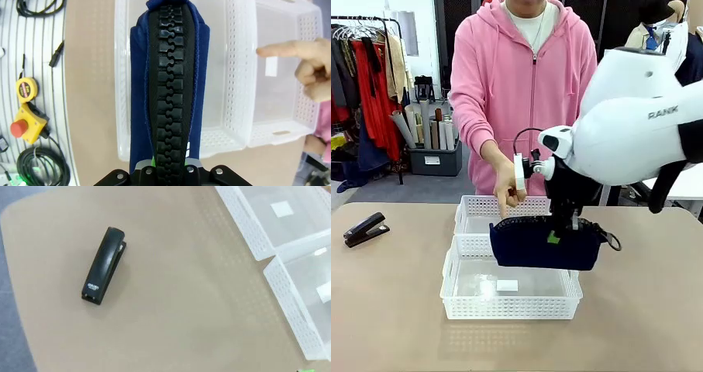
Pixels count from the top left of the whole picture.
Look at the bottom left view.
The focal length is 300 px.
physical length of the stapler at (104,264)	12.0 cm.
